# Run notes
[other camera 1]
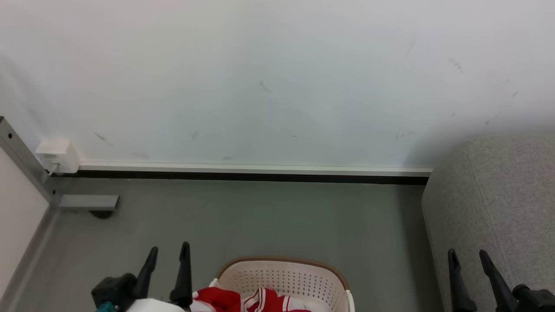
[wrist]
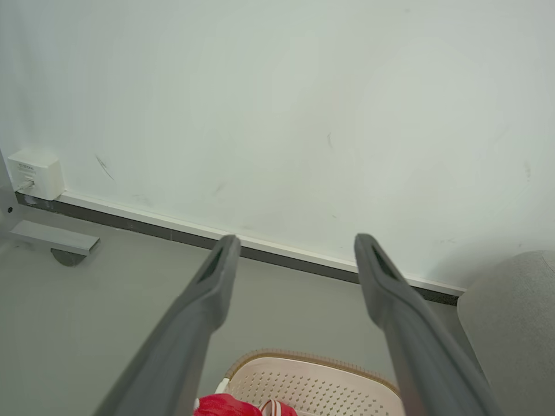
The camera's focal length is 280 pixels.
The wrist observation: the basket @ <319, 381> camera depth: 17.4 inches
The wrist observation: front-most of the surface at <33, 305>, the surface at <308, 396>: the surface at <308, 396>
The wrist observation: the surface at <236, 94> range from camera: 21.5 inches
